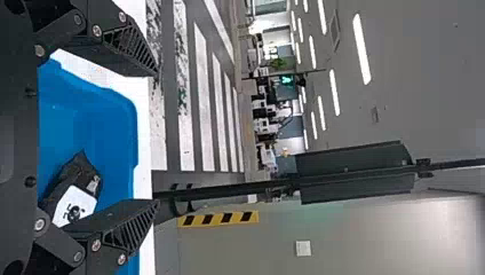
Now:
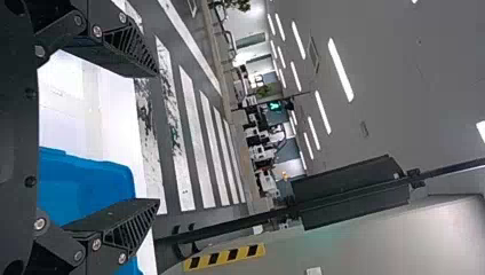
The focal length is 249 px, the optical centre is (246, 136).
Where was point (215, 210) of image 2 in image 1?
[214, 174]
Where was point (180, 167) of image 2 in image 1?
[184, 127]
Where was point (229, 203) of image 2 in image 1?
[228, 170]
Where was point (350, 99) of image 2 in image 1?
[367, 81]
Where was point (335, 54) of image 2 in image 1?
[359, 32]
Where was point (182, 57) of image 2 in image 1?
[198, 14]
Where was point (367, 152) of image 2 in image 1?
[373, 139]
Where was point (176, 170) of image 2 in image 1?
[180, 129]
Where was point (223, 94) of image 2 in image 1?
[236, 61]
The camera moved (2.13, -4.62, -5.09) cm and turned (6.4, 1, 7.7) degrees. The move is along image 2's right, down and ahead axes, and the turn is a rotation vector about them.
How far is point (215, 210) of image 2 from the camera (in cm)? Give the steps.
Match in image 1: (214, 174)
Lens distortion: small
With the camera's turn undone = (214, 174) rotated by (-6.4, -1, -7.7) degrees = (216, 208)
Shift in y = 208 - 210 = -2 px, too small to triangulate
Estimated depth: about 384.7 cm
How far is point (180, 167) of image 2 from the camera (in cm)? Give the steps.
Match in image 1: (184, 127)
Lens distortion: small
With the camera's turn undone = (184, 127) rotated by (-6.4, -1, -7.7) degrees = (180, 164)
Shift in y = 164 - 167 = -3 px, too small to triangulate
Estimated depth: about 290.1 cm
